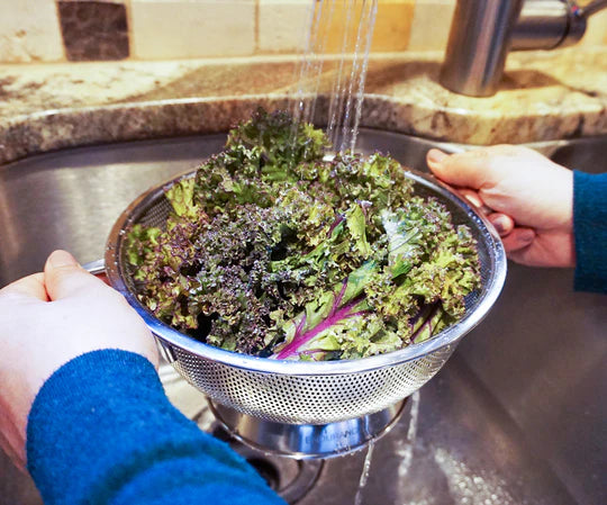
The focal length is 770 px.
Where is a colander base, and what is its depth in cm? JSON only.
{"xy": [307, 432], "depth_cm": 52.5}
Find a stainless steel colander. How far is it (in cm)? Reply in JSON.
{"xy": [308, 378], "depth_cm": 41.8}
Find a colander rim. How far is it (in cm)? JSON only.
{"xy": [310, 367], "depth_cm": 41.2}
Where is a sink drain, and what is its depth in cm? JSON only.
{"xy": [277, 468], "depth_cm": 63.3}
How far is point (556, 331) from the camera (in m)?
0.651
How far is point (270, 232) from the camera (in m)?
0.453
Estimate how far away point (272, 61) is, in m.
0.702
